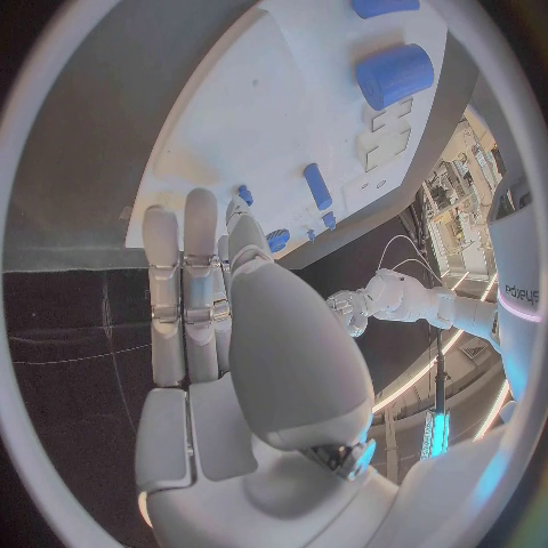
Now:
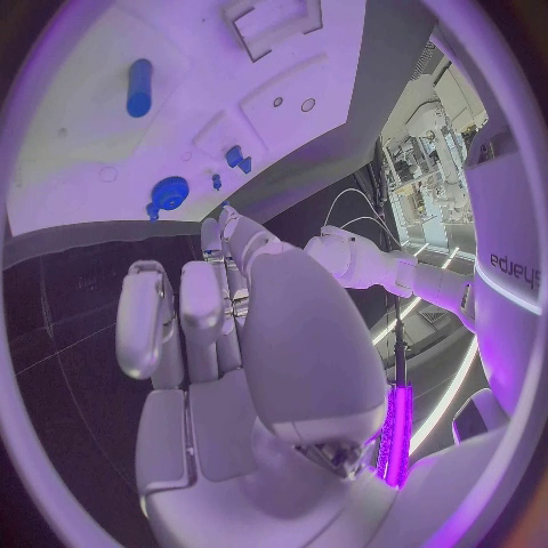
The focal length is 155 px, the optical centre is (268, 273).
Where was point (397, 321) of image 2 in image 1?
[438, 352]
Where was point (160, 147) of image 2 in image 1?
[287, 211]
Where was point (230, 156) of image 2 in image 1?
[325, 218]
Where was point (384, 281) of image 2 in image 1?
[427, 315]
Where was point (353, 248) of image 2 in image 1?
[403, 286]
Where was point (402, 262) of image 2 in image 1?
[443, 297]
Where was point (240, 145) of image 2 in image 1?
[333, 211]
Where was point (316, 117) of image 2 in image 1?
[382, 188]
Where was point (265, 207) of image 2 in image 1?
[325, 247]
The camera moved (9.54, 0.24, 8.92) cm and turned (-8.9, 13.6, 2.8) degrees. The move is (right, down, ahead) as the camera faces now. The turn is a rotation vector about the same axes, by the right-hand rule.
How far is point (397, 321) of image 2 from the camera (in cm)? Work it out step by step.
In image 1: (438, 352)
Lens distortion: too large to triangulate
Estimated depth ≈ 52.5 cm
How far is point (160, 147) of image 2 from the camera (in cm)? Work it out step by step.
In image 1: (287, 211)
Lens distortion: too large to triangulate
Estimated depth ≈ 13.0 cm
